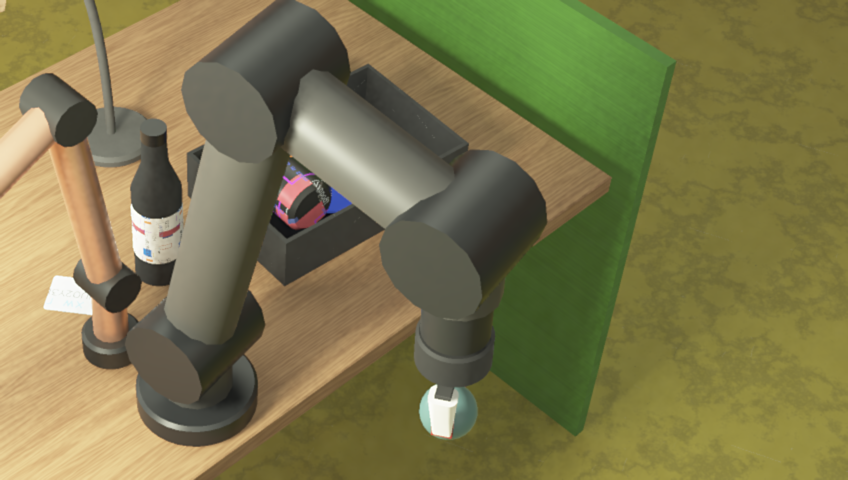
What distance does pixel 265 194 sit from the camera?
1504 millimetres

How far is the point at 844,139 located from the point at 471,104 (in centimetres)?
124.2

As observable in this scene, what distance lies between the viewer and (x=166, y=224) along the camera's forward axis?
1873 millimetres

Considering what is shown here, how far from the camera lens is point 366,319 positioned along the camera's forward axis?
1.935 meters

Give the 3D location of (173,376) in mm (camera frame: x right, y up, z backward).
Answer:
(-267, -146, -1709)

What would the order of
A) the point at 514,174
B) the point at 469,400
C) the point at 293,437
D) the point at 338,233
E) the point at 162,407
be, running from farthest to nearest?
1. the point at 293,437
2. the point at 338,233
3. the point at 162,407
4. the point at 469,400
5. the point at 514,174

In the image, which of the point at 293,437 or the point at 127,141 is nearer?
the point at 127,141

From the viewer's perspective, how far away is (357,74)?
84.53 inches

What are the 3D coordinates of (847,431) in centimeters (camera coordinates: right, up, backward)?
(70.7, -32.0, -267.2)

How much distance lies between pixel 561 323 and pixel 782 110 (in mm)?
997

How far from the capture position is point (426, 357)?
147.5 centimetres

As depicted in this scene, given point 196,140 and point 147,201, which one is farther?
point 196,140

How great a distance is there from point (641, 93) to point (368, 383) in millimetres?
786

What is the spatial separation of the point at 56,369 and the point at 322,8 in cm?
76.3

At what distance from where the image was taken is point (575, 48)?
2169 millimetres

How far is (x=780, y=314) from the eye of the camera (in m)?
2.848

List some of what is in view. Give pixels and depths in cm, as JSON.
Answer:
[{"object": "bottle", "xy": [156, 207], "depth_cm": 184.9}]

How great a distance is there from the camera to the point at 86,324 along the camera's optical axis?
1845 mm
